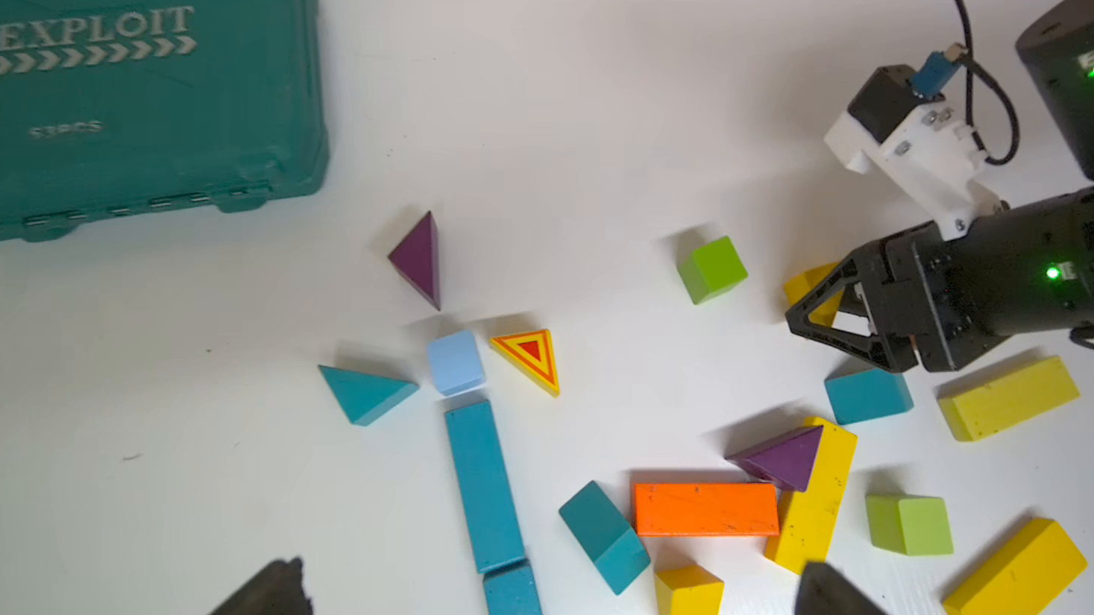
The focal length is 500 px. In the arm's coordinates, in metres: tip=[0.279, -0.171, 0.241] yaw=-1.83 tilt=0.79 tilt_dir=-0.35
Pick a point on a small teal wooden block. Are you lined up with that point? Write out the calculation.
Small teal wooden block: at (593, 519)
Spot straight below the gripper: (520, 512)
Error right in the picture ≈ 0.044 m
Error up in the picture ≈ -0.003 m
Picture right, in the arm's axes = (cos(yaw), sin(yaw)) = (cos(-1.83), sin(-1.83)) = (-0.256, -0.967)
Picture up, in the arm's axes = (-sin(yaw), cos(yaw)) = (0.967, -0.256)
Move = error right × picture right + error up × picture up = 0.044 × (-0.256, -0.967) + (-0.003) × (0.967, -0.256) = (-0.014, -0.042) m
Target = tip + move = (0.279, -0.171) + (-0.014, -0.042) = (0.265, -0.213) m
Distance to move = √((-0.014)² + (-0.042)²) = 0.044 m
Lined up (within 0.02 m)? 0.044 ≥ 0.02, so no
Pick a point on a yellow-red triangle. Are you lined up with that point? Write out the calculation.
Yellow-red triangle: at (524, 348)
Spot straight below the gripper: (520, 512)
Error right in the picture ≈ 0.001 m
Error up in the picture ≈ 0.091 m
Picture right, in the arm's axes = (cos(yaw), sin(yaw)) = (cos(-1.83), sin(-1.83)) = (-0.256, -0.967)
Picture up, in the arm's axes = (-sin(yaw), cos(yaw)) = (0.967, -0.256)
Move = error right × picture right + error up × picture up = 0.001 × (-0.256, -0.967) + 0.091 × (0.967, -0.256) = (0.088, -0.024) m
Target = tip + move = (0.279, -0.171) + (0.088, -0.024) = (0.367, -0.195) m
Distance to move = √(0.088² + (-0.024)²) = 0.091 m
Lined up (within 0.02 m)? 0.091 ≥ 0.02, so no
